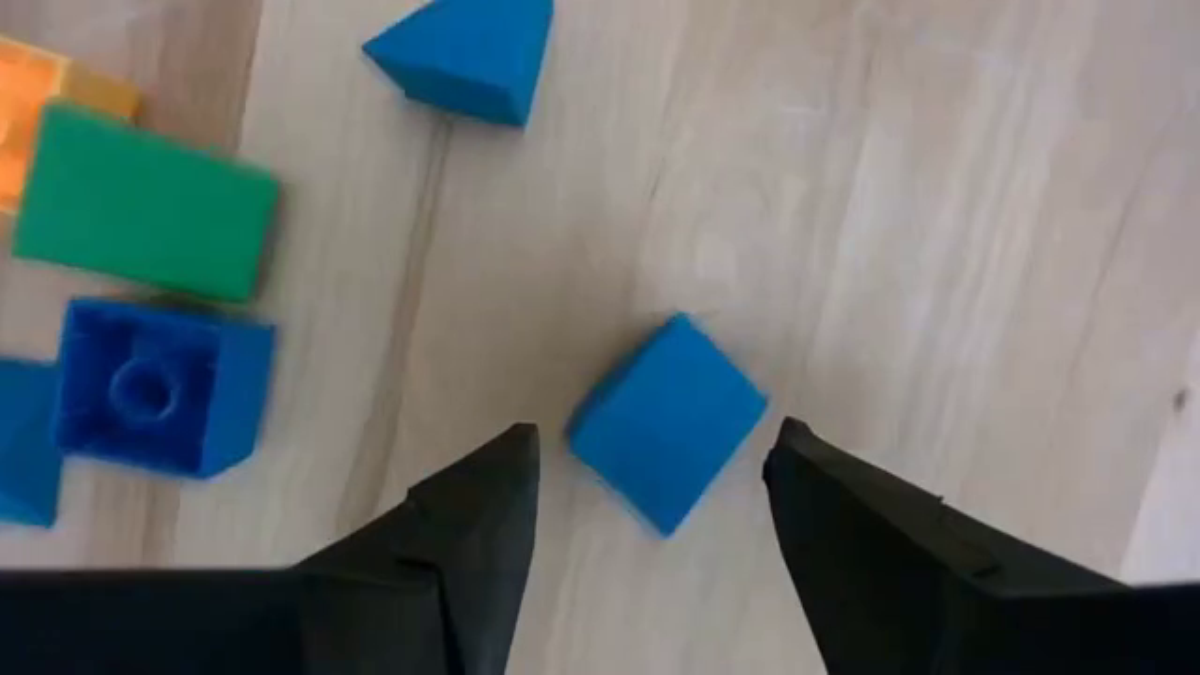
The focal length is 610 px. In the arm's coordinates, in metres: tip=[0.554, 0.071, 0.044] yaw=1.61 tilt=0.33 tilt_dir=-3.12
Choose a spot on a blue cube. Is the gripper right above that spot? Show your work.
Blue cube: at (666, 422)
Going straight down, the gripper lands at: (649, 424)
Error right in the picture ≈ 0.003 m
Error up in the picture ≈ 0.001 m
Picture right, in the arm's axes = (cos(yaw), sin(yaw)) = (cos(1.61), sin(1.61)) = (-0.039, 0.999)
Picture up, in the arm's axes = (-sin(yaw), cos(yaw)) = (-0.999, -0.039)
Move = error right × picture right + error up × picture up = 0.003 × (-0.039, 0.999) + 0.001 × (-0.999, -0.039) = (-0.001, 0.003) m
Goal = tip + move = (0.554, 0.071) + (-0.001, 0.003) = (0.553, 0.074) m
Length of the move = √((-0.001)² + 0.003²) = 0.003 m
Lined up (within 0.02 m)? 0.003 < 0.02, so yes
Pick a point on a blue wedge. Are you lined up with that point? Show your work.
Blue wedge: at (471, 59)
Going straight down, the gripper lands at: (649, 424)
Error right in the picture ≈ -0.036 m
Error up in the picture ≈ 0.072 m
Picture right, in the arm's axes = (cos(yaw), sin(yaw)) = (cos(1.61), sin(1.61)) = (-0.039, 0.999)
Picture up, in the arm's axes = (-sin(yaw), cos(yaw)) = (-0.999, -0.039)
Move = error right × picture right + error up × picture up = -0.036 × (-0.039, 0.999) + 0.072 × (-0.999, -0.039) = (-0.071, -0.039) m
Goal = tip + move = (0.554, 0.071) + (-0.071, -0.039) = (0.483, 0.032) m
Length of the move = √((-0.071)² + (-0.039)²) = 0.081 m
Lined up (within 0.02 m)? 0.081 ≥ 0.02, so no
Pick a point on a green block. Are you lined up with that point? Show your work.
Green block: at (141, 203)
Going straight down, the gripper lands at: (649, 424)
Error right in the picture ≈ -0.100 m
Error up in the picture ≈ 0.045 m
Picture right, in the arm's axes = (cos(yaw), sin(yaw)) = (cos(1.61), sin(1.61)) = (-0.039, 0.999)
Picture up, in the arm's axes = (-sin(yaw), cos(yaw)) = (-0.999, -0.039)
Move = error right × picture right + error up × picture up = -0.100 × (-0.039, 0.999) + 0.045 × (-0.999, -0.039) = (-0.041, -0.102) m
Goal = tip + move = (0.554, 0.071) + (-0.041, -0.102) = (0.513, -0.031) m
Length of the move = √((-0.041)² + (-0.102)²) = 0.110 m
Lined up (within 0.02 m)? 0.110 ≥ 0.02, so no
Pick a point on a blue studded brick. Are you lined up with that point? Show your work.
Blue studded brick: at (160, 383)
Going straight down, the gripper lands at: (649, 424)
Error right in the picture ≈ -0.103 m
Error up in the picture ≈ 0.009 m
Picture right, in the arm's axes = (cos(yaw), sin(yaw)) = (cos(1.61), sin(1.61)) = (-0.039, 0.999)
Picture up, in the arm's axes = (-sin(yaw), cos(yaw)) = (-0.999, -0.039)
Move = error right × picture right + error up × picture up = -0.103 × (-0.039, 0.999) + 0.009 × (-0.999, -0.039) = (-0.005, -0.103) m
Goal = tip + move = (0.554, 0.071) + (-0.005, -0.103) = (0.549, -0.032) m
Length of the move = √((-0.005)² + (-0.103)²) = 0.103 m
Lined up (within 0.02 m)? 0.103 ≥ 0.02, so no
